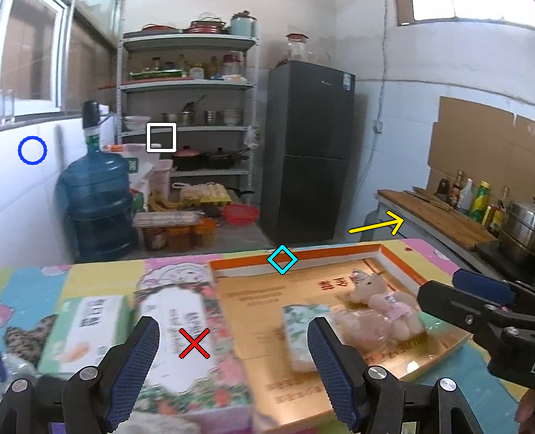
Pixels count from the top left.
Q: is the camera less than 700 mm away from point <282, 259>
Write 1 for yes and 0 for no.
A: 1
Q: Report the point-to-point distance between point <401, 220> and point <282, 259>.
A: approximately 957 mm
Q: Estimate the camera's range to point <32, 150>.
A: approximately 511 mm
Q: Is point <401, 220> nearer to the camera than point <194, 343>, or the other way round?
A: point <194, 343>
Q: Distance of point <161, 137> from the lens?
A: approximately 1943 mm
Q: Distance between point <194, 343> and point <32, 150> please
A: approximately 777 mm
